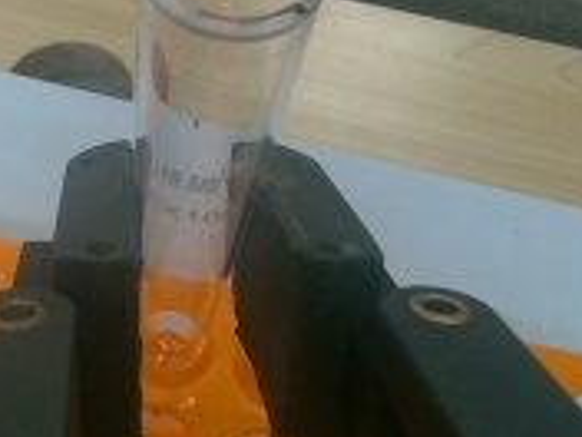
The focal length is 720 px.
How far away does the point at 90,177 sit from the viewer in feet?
0.30

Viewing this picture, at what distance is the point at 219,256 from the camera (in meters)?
0.10

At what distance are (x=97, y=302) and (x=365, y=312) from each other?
0.03 m

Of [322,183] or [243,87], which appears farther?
[322,183]

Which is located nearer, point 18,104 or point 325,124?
point 18,104

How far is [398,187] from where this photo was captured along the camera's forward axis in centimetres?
24.7

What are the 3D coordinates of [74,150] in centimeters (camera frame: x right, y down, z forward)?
(-7.0, -2.2, 22.6)

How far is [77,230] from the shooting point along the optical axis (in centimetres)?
7.9

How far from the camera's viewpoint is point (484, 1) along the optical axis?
1.46 metres

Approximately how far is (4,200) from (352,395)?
15.8cm

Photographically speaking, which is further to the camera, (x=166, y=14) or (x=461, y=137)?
(x=461, y=137)

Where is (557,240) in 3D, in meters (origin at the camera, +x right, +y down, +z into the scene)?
(0.081, 0.007, 0.249)

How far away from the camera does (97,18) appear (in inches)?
11.42

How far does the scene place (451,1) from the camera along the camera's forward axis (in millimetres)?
1441

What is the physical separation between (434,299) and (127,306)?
0.03 metres

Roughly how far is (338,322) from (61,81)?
21.8cm

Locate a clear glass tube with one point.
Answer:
(223,94)

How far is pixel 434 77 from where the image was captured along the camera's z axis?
309mm
